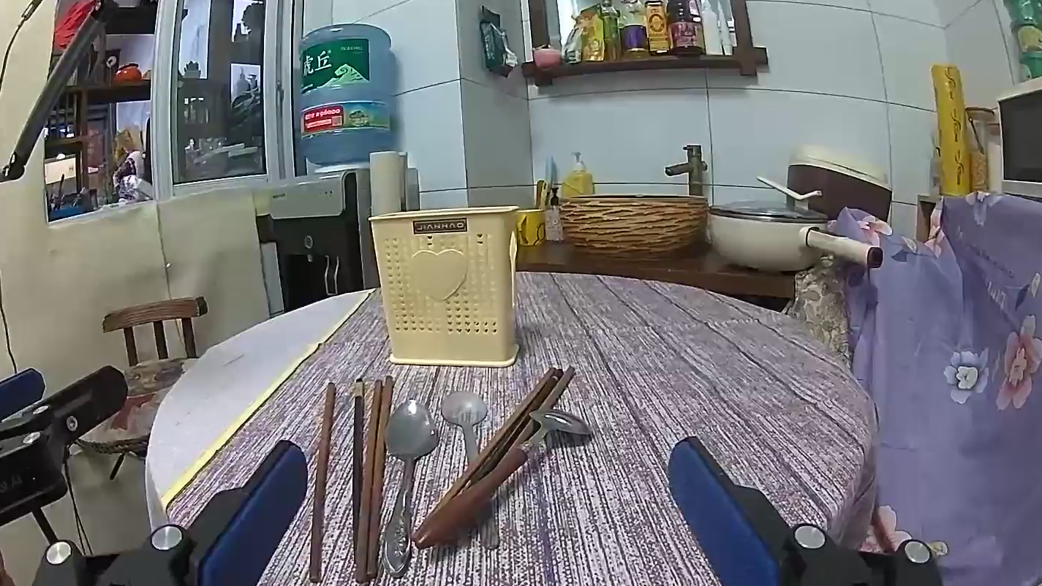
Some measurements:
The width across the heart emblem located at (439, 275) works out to 2.1 inches.
